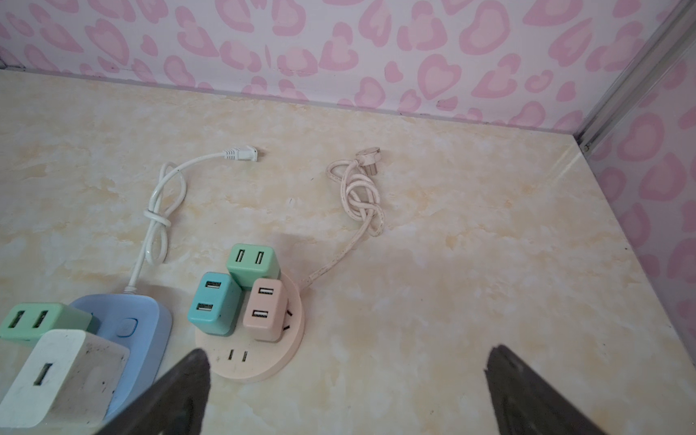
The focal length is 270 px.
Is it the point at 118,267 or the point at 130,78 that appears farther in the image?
the point at 130,78

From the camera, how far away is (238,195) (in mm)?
385

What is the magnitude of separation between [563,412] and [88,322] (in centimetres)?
34.3

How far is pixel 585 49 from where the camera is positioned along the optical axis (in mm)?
412

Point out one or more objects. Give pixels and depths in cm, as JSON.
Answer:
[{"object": "blue power strip", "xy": [138, 326], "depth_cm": 26.2}, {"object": "green adapter", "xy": [41, 321], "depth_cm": 21.9}, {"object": "loose plug", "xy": [242, 153], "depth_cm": 40.2}, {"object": "round plug", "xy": [367, 155], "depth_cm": 38.4}, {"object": "round beige strip", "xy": [252, 365], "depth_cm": 24.5}, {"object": "white adapter", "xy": [65, 377], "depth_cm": 19.1}]

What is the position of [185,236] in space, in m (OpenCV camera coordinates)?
(-0.205, 0.022, 0.346)

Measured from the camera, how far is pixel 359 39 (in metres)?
0.446

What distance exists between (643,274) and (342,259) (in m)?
0.375

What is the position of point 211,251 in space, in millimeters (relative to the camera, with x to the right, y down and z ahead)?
(-167, 38, 337)

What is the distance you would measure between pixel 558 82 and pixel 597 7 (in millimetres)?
101

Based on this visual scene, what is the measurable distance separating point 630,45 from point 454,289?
444mm

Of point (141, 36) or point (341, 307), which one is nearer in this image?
point (341, 307)

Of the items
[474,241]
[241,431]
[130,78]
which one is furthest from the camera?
[130,78]

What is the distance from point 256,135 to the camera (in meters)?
0.454

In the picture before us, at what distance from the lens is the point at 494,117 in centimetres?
51.7

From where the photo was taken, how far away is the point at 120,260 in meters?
0.326

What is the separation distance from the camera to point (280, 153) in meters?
0.433

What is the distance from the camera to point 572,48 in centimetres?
41.2
